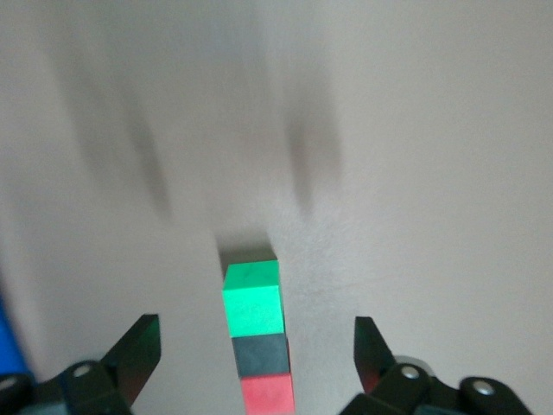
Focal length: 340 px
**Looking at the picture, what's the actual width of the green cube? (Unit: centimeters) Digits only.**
3.2

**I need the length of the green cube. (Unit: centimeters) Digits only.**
4.7

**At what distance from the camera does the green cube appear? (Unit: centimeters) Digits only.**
19.0

